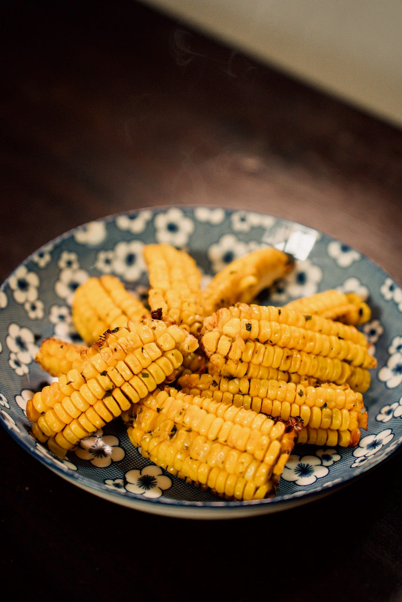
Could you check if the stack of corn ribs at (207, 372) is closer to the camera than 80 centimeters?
Yes
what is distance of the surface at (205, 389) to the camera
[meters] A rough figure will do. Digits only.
0.35
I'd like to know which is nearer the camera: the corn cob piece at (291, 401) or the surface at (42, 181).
corn cob piece at (291, 401)
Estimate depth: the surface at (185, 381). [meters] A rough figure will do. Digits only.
0.35
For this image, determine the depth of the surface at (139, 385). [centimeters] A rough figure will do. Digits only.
33
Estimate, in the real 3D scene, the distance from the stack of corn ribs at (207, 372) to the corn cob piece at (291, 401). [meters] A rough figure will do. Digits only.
0.04
